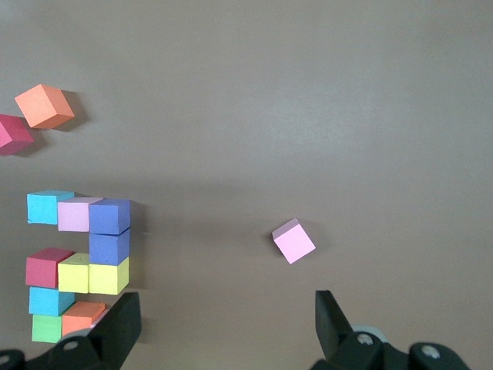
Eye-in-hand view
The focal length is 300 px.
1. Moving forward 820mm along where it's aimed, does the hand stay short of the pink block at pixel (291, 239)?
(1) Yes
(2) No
2
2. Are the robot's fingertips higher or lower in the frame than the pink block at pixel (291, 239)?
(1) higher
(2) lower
2
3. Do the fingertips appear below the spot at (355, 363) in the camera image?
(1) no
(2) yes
1
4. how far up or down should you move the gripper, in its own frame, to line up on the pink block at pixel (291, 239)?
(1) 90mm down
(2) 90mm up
1
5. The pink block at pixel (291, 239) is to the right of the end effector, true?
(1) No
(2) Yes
2
